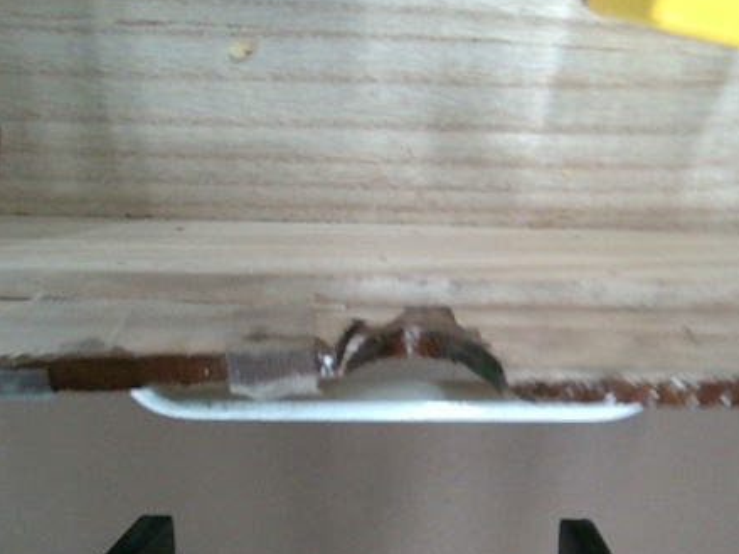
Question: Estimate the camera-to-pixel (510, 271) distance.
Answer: 183 mm

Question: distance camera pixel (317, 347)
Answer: 152 mm

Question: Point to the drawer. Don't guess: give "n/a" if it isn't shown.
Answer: (367, 263)

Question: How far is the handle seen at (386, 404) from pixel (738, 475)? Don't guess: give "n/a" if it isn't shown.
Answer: 292 mm

